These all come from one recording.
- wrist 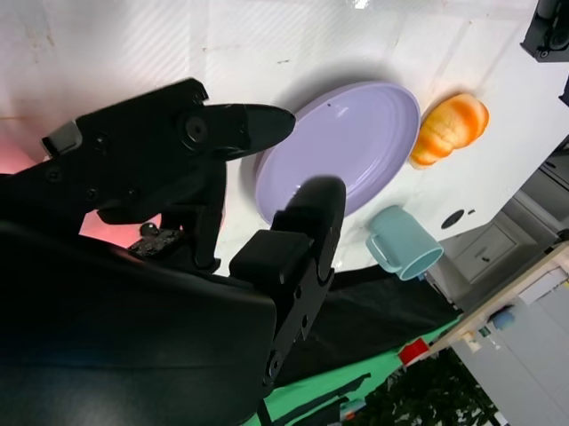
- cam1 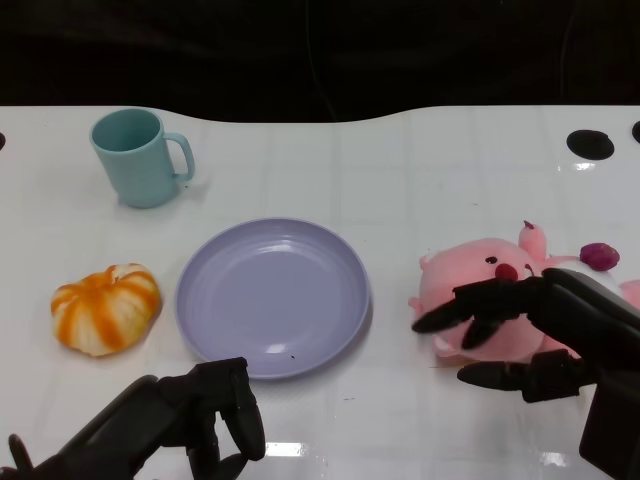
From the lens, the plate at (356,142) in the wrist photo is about 39.4 centimetres away.
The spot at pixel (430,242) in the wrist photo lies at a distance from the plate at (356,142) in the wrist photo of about 21.2 centimetres.
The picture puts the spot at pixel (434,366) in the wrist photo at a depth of 434.0 centimetres.
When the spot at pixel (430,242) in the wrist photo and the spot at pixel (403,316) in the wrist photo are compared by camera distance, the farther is the spot at pixel (403,316) in the wrist photo.
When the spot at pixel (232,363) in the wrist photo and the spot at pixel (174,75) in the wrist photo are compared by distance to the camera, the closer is the spot at pixel (232,363) in the wrist photo.
